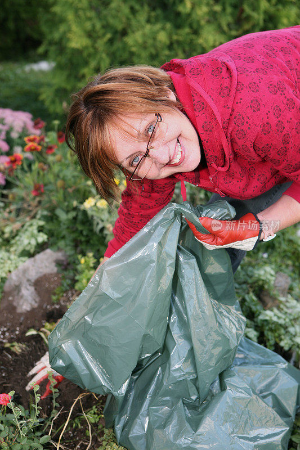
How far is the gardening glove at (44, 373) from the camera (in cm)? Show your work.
Endpoints: (47, 352), (41, 398)
Actual size ≈ 22.3 cm
Size in pixels = √((47 − 41)² + (398 − 352)²) = 46 px
Focal length ≈ 350 px
Distance = focal length × actual size ÷ size in pixels = 350 × 22.3 ÷ 46 = 169.7 cm
